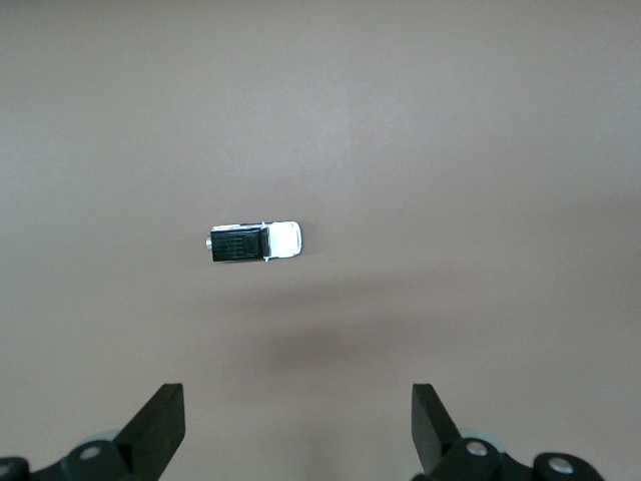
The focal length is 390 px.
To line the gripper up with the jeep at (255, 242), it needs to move 3 inches left.
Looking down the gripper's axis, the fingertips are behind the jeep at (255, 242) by 15 inches.
